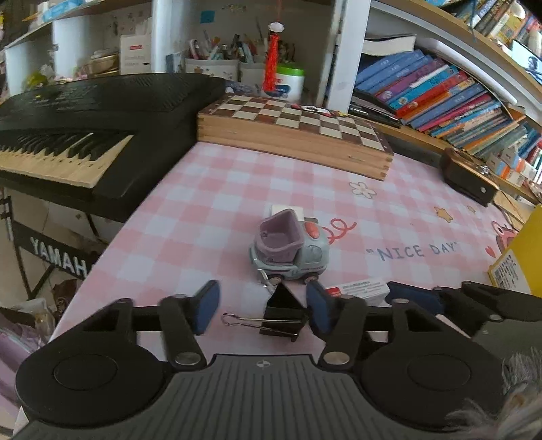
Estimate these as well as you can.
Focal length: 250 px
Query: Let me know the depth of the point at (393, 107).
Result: About 46.5 cm
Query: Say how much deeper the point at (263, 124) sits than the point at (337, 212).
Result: About 5.5 cm
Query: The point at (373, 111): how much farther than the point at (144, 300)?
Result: About 28.3 cm
